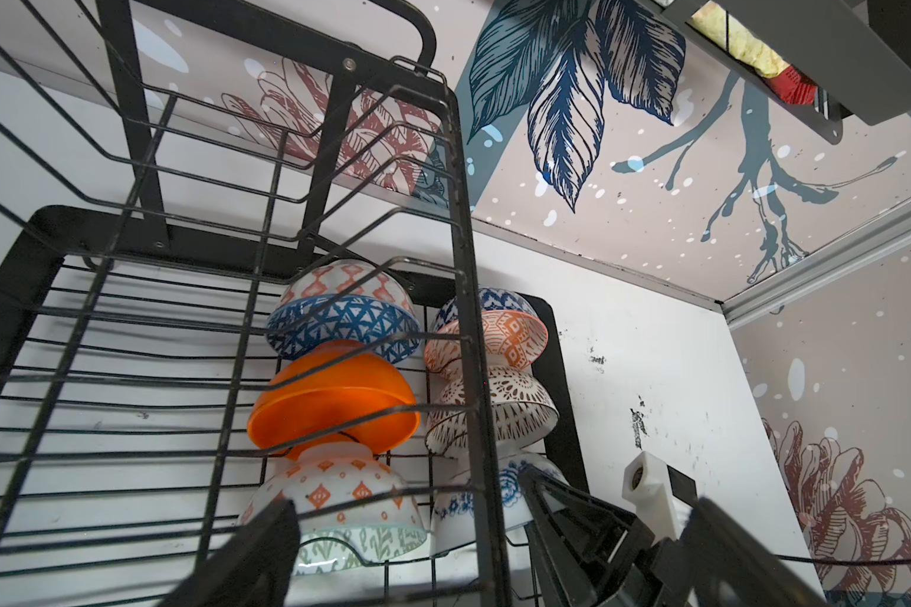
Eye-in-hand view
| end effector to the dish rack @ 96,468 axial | 5.0 inches |
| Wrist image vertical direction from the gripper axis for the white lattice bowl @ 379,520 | down |
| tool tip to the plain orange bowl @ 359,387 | 6.9 inches |
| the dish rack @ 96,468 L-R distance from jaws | 10.1 inches to the left |
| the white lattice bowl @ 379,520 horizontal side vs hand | left |
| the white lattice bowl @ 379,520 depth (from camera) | 8.8 inches |
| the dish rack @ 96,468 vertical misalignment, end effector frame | 5.0 inches down |
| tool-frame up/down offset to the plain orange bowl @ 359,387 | 3.0 inches down |
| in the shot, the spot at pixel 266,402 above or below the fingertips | above |
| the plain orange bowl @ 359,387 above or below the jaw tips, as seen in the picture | above |
